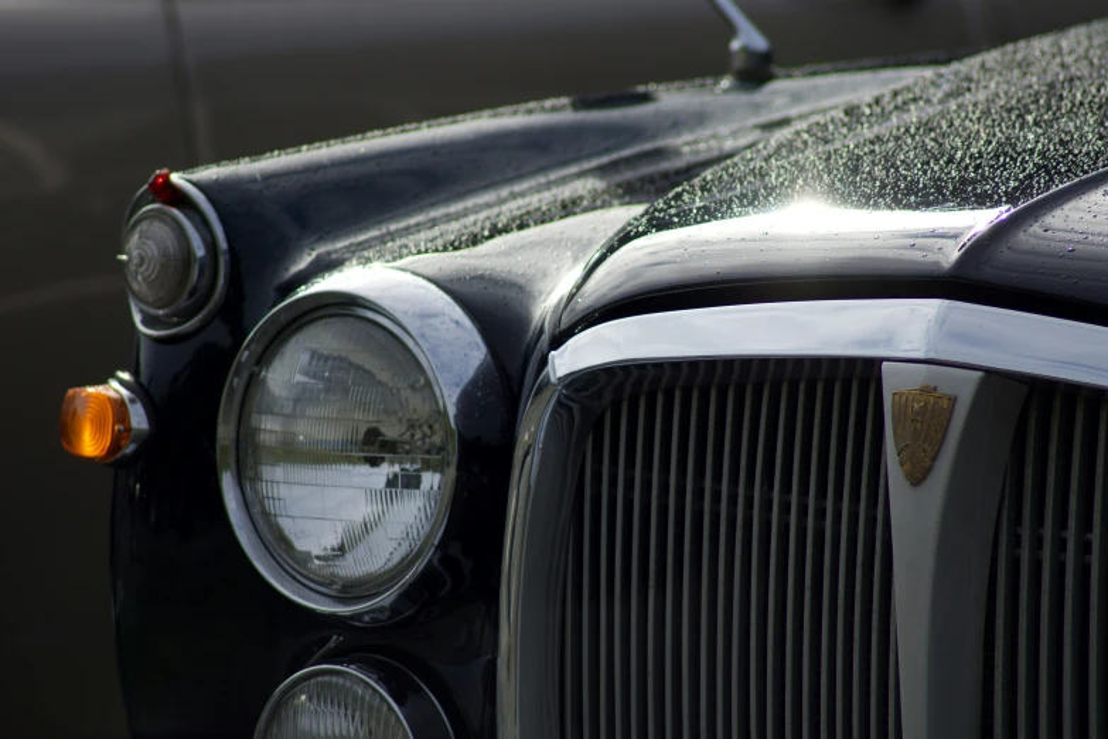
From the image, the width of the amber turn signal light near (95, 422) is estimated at 5 cm.
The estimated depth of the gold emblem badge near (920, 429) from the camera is 104 cm.
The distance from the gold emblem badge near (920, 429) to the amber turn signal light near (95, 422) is 63 cm.
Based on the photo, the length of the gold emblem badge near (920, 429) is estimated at 5 cm.
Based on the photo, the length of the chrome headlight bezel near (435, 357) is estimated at 22 cm.
